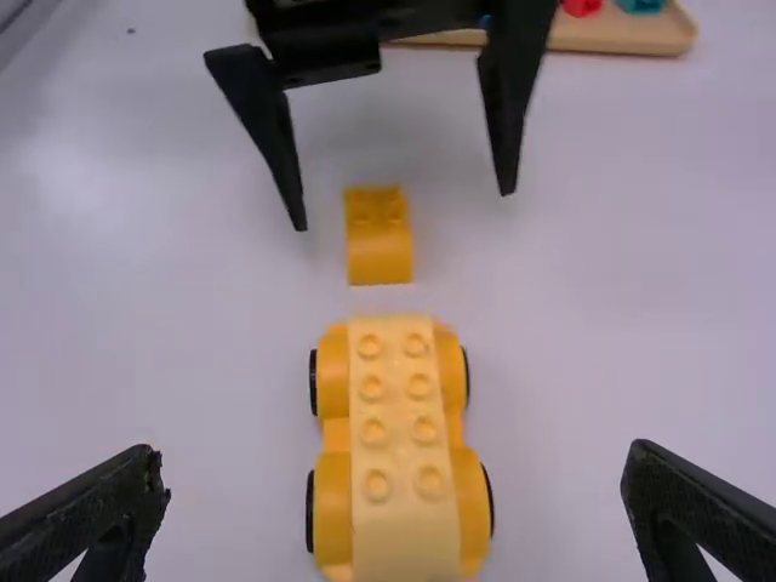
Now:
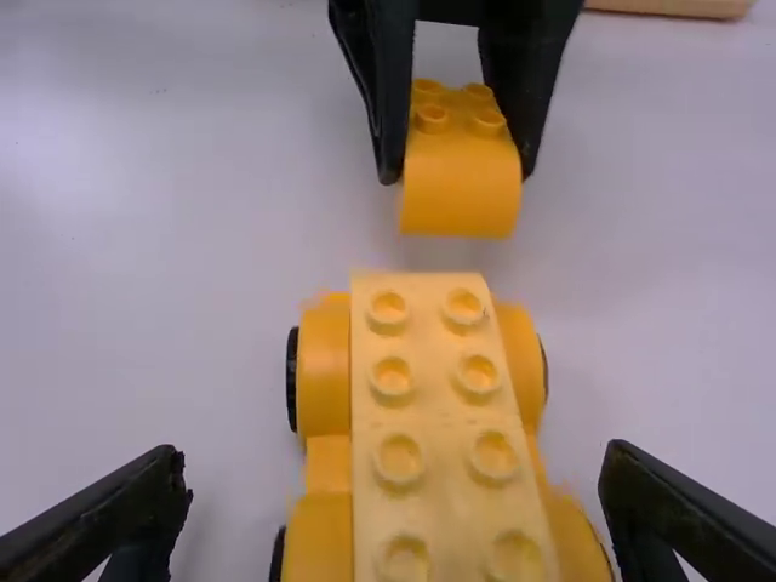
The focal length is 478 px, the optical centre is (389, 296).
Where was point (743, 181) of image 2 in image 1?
[655, 217]
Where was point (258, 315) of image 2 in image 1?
[287, 336]
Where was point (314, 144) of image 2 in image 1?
[322, 194]
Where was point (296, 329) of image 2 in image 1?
[315, 351]
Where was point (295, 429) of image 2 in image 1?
[316, 414]
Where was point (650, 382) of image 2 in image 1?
[552, 380]
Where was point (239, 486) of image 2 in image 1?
[281, 449]
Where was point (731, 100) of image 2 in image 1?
[662, 139]
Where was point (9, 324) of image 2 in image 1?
[121, 344]
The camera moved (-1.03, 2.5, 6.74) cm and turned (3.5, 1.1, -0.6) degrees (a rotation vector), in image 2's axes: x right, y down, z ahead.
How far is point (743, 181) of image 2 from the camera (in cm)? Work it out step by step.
Same point in image 1: (655, 217)
Lens distortion: small
Corrected for the turn = (655, 217) rotated by (-3.5, -1.1, 0.6) degrees = (642, 250)
Disparity in x = 642 − 743 = -101 px
Pixels from centre = 642 − 389 = 253 px
Depth = (focal length × move right − pixels from centre × move ahead) / disparity = (478 × (-1.03) − 253 × 6.74) / (-101) = (-492.34 − 1705.22) / (-101) = -2197.56 / (-101) = 21.8 cm
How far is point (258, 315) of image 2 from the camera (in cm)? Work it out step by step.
Same point in image 1: (287, 336)
Lens distortion: small
Corrected for the turn = (287, 336) rotated by (-3.5, -1.1, 0.6) degrees = (276, 365)
Disparity in y = 365 − 315 = 50 px
Pixels from centre = 365 − 296 = 69 px
Depth = (focal length × move down − pixels from centre × move ahead) / disparity = (478 × 2.5 − 69 × 6.74) / 50 = (1195 − 465.06) / 50 = 729.94 / 50 = 14.6 cm
